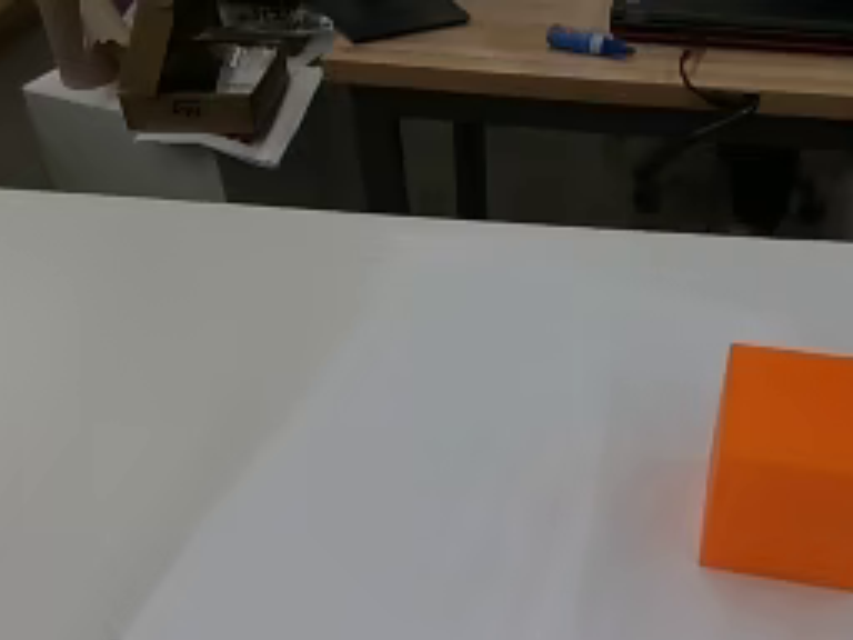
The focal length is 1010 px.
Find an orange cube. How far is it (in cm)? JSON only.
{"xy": [804, 465], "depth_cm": 28.3}
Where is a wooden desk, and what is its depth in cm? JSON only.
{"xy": [534, 65], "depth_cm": 122.8}
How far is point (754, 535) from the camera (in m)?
0.304
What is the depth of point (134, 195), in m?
1.719
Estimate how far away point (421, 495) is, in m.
0.337
